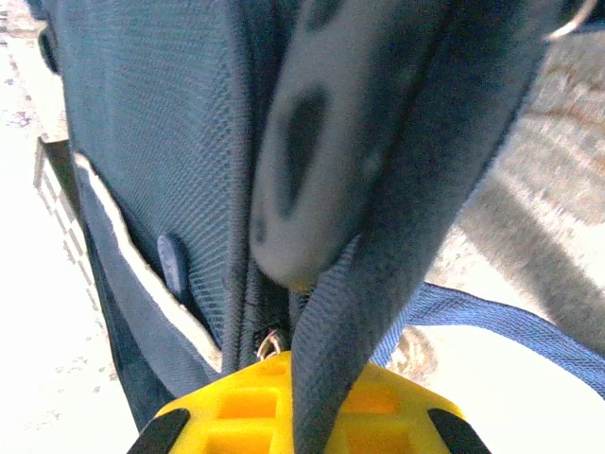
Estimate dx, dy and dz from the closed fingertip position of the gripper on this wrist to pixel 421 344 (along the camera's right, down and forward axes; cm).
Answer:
(5.7, 2.3, 9.0)

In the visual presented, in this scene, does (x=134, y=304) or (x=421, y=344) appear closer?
(x=421, y=344)

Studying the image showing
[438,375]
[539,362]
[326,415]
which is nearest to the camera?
[326,415]

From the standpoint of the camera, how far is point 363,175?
6.6 centimetres

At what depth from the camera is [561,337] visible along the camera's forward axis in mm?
121

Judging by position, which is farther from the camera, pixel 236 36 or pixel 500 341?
pixel 500 341

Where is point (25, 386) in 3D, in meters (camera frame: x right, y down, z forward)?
(-0.428, 0.245, 0.563)

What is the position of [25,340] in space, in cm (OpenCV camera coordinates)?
(-43.2, 17.6, 56.6)

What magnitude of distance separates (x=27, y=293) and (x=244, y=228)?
0.635m

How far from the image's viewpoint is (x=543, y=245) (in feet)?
0.418

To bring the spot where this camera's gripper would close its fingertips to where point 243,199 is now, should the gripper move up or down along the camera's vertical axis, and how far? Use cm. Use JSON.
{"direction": "up", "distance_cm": 4.3}

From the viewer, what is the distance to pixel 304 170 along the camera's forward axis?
7.4 centimetres

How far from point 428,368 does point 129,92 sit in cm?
19.2

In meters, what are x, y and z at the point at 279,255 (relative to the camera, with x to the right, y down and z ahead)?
(-0.005, 0.006, 0.080)

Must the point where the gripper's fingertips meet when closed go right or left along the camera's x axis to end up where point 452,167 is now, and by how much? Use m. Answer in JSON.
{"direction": "right", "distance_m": 0.023}

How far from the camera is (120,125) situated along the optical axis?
178 millimetres

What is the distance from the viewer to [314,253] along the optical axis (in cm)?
7.4

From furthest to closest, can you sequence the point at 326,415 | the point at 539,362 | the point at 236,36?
1. the point at 539,362
2. the point at 236,36
3. the point at 326,415

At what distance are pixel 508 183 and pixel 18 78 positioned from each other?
2.418 ft

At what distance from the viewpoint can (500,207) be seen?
0.133 m

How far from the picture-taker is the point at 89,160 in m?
0.238

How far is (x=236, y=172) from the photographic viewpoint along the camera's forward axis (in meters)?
0.103

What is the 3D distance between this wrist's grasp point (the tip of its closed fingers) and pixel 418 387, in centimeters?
3.1

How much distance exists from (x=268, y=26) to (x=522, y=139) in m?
0.088

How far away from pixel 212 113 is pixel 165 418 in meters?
0.080

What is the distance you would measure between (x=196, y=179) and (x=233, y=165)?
0.094 ft

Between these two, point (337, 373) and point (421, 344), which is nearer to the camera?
point (337, 373)
